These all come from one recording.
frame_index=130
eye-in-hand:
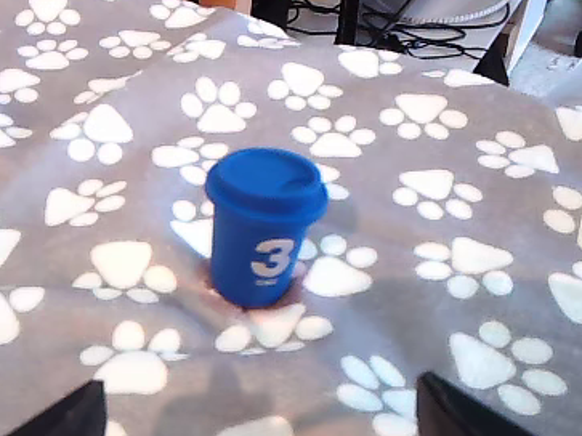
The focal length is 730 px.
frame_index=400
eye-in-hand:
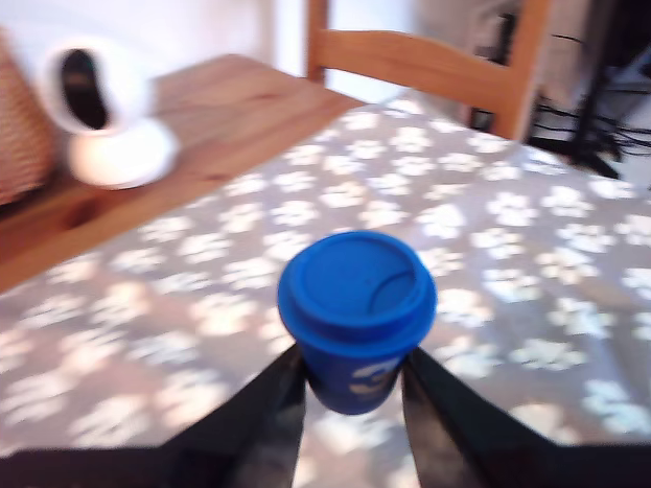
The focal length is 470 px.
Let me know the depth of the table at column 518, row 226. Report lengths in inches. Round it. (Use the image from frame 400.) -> 14
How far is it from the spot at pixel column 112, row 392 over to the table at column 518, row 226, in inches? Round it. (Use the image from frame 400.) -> 12
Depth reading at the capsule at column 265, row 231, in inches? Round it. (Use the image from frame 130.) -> 8
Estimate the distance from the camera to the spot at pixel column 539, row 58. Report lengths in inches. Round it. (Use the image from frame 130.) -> 71
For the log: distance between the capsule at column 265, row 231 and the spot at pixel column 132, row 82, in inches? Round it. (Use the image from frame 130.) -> 5
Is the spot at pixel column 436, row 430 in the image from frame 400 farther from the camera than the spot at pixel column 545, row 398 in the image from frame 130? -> no
